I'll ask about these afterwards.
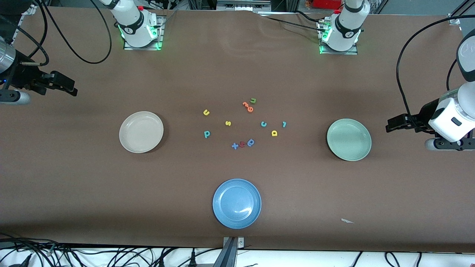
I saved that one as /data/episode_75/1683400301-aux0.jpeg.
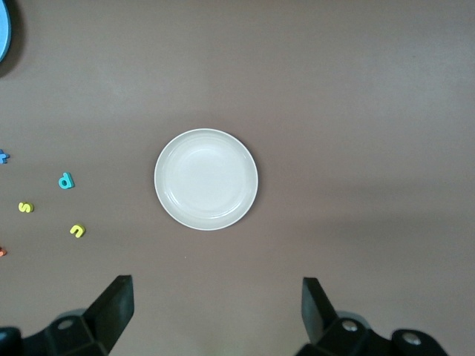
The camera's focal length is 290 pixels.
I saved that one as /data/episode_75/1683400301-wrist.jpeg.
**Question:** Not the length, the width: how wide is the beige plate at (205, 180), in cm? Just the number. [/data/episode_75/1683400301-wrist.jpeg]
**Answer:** 20.1

